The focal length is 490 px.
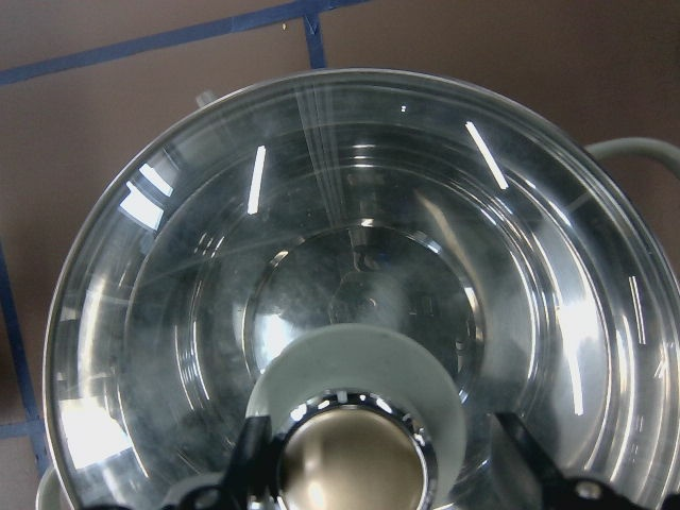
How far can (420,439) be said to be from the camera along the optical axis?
12.7cm

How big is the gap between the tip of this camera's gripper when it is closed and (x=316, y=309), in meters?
0.132

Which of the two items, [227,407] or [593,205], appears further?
[227,407]

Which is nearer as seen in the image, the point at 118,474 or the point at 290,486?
the point at 290,486

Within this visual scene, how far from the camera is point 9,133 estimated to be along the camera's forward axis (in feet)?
1.077

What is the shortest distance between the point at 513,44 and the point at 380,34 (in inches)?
3.19

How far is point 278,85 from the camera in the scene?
0.588 feet

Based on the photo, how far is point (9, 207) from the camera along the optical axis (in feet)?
1.089

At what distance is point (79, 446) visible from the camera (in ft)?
0.648

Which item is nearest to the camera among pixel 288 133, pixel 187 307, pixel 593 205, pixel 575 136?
pixel 593 205

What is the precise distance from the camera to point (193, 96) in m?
0.317

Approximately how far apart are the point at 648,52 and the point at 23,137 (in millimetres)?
402

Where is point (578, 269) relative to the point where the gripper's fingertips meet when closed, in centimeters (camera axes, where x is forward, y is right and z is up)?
(4.0, 8.4, 5.3)

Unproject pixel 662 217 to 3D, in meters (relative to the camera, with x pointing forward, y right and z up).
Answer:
(0.299, 0.193, 0.021)

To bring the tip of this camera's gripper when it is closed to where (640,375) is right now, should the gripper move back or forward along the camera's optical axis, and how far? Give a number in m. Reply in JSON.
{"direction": "forward", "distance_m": 0.024}

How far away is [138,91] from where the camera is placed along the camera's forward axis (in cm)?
31.9

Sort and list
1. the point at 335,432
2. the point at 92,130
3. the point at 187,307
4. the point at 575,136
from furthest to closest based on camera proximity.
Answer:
the point at 92,130, the point at 575,136, the point at 187,307, the point at 335,432

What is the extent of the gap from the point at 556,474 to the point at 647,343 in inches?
3.65

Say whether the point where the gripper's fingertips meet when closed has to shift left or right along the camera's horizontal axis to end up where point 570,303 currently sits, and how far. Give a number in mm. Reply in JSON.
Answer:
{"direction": "right", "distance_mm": 87}

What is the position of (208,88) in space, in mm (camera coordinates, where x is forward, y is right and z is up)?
(315, -89, 105)

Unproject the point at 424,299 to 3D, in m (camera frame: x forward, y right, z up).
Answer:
(0.280, 0.044, -0.027)

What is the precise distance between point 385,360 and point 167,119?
246 mm

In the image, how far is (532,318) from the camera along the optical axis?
0.256 metres

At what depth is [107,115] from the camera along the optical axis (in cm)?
32.2

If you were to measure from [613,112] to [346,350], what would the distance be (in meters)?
0.248

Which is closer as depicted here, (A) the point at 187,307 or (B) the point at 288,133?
(B) the point at 288,133

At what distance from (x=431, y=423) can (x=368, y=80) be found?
119 millimetres
